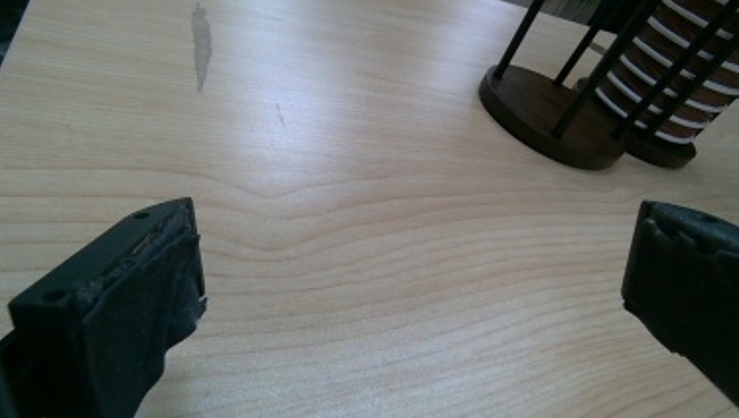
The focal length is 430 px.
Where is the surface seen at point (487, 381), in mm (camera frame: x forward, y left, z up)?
(138, -38, -56)

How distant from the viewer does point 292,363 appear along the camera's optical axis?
121 mm

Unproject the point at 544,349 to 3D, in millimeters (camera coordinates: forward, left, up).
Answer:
(155, -64, -51)

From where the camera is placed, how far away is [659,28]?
0.947 feet

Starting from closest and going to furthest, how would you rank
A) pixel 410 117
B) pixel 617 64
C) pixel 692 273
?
pixel 692 273
pixel 410 117
pixel 617 64

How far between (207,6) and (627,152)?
306 mm

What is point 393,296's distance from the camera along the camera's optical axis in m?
0.149

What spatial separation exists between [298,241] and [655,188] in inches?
10.25

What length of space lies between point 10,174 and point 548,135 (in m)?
0.259

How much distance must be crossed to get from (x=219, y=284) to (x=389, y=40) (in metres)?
0.241

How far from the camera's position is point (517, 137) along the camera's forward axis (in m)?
0.269

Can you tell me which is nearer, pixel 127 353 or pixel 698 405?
pixel 127 353

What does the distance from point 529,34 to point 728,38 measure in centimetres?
22.1

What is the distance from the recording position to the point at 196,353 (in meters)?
0.114

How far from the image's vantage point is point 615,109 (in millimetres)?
320

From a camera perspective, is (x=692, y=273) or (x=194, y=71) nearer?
(x=692, y=273)

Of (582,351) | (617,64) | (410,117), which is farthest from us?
(617,64)

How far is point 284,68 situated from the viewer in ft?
0.768

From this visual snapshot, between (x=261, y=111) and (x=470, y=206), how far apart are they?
10.7 centimetres

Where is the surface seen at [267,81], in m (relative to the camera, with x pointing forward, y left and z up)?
(0.218, 0.052, 0.065)

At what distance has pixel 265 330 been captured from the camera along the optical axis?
0.409 ft

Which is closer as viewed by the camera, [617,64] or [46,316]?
[46,316]

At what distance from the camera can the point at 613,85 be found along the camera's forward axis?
0.321 meters
